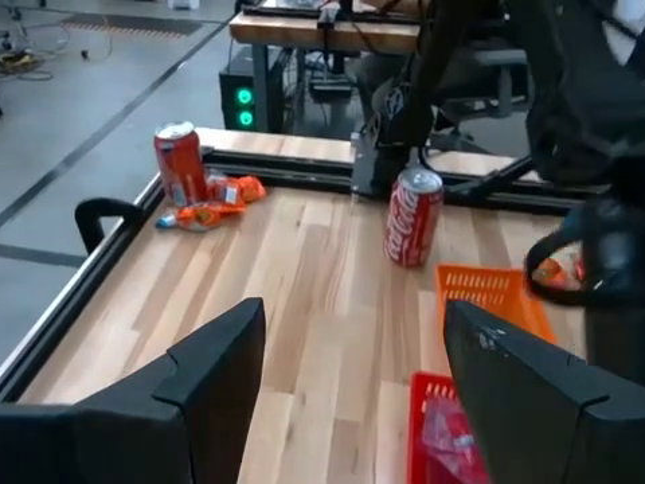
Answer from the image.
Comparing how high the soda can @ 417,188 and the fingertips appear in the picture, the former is higher.
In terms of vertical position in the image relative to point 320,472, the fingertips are further up.
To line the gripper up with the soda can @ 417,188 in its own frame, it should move 11 centimetres right and 6 centimetres down.
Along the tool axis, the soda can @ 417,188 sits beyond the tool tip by 43 centimetres.
